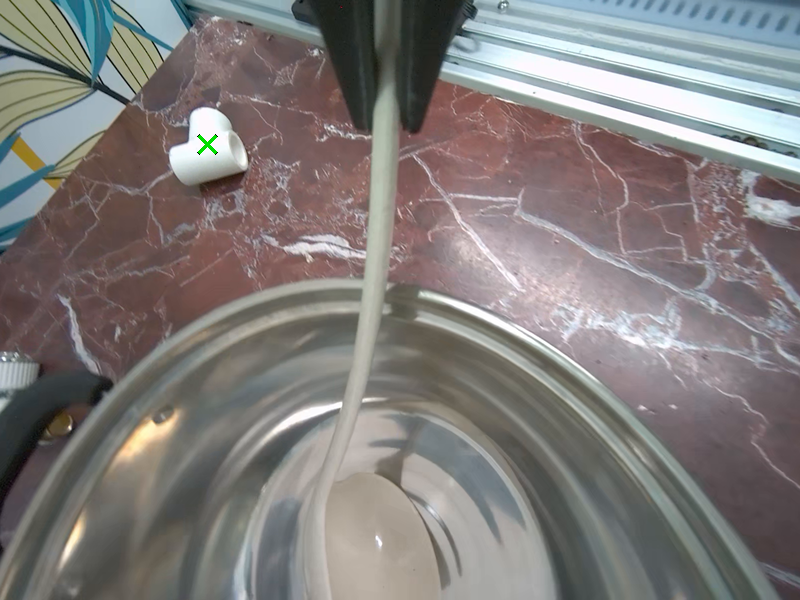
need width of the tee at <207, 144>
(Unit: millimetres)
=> Best guess: 67 mm.
